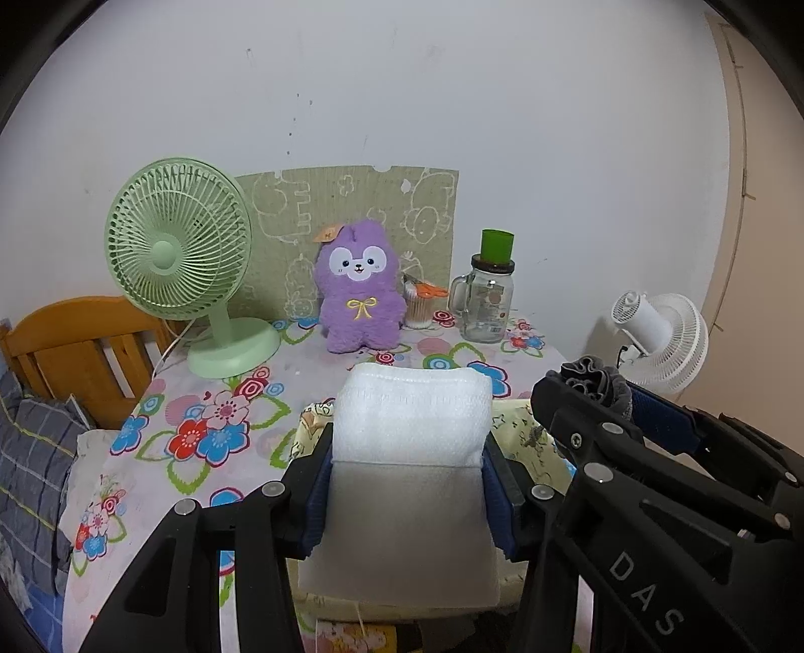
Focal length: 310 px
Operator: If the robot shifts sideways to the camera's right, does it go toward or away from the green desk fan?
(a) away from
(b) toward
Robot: (a)
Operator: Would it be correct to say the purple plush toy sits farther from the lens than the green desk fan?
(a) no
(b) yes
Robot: (b)
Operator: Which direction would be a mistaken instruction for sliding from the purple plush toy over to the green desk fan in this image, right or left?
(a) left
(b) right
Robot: (b)
